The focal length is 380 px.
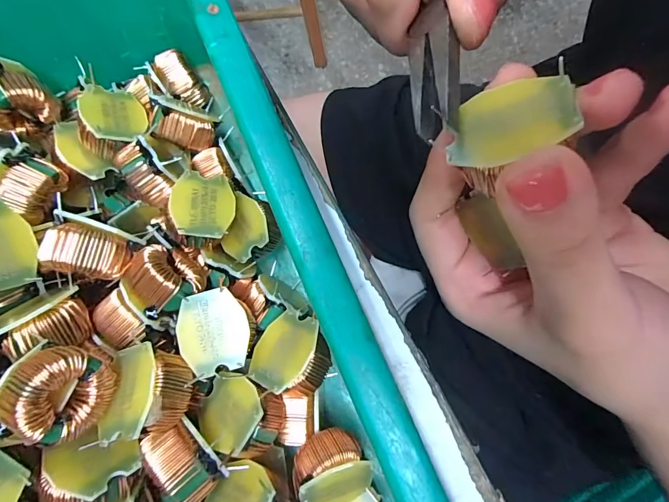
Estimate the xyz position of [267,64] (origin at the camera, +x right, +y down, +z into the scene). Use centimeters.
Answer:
(-18.5, -51.6, 104.0)

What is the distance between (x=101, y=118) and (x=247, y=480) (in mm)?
156

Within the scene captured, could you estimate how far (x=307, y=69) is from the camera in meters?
1.04

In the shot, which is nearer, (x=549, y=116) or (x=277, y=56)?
(x=549, y=116)

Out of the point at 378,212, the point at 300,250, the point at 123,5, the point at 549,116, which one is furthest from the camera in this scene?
the point at 378,212

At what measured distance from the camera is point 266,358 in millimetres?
146

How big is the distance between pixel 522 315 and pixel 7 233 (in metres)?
0.18

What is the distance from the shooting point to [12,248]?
0.426 feet

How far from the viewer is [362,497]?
15.2 cm

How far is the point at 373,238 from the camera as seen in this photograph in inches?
17.43

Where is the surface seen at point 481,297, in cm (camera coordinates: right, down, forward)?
(5.4, 1.7, 13.9)

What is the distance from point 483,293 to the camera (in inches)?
5.47

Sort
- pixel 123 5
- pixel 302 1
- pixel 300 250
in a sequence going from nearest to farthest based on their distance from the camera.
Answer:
pixel 300 250
pixel 123 5
pixel 302 1

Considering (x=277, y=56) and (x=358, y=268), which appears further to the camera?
(x=277, y=56)

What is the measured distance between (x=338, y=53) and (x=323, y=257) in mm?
1085

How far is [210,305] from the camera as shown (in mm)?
142

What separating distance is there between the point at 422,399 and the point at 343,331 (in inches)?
3.66

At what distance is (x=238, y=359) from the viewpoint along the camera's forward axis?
137 millimetres

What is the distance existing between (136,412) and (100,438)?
0.02m

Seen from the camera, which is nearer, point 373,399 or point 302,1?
point 373,399

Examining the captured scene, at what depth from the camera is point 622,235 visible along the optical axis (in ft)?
0.42

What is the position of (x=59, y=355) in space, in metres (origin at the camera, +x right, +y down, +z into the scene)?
(-0.085, 0.033, 0.117)
